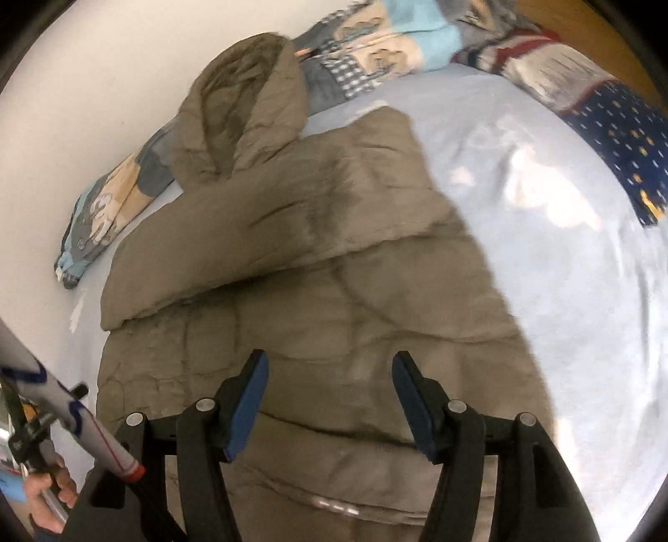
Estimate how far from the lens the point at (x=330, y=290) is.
19.1cm
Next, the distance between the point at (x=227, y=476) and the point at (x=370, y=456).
11.3cm
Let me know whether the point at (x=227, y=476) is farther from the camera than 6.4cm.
Yep
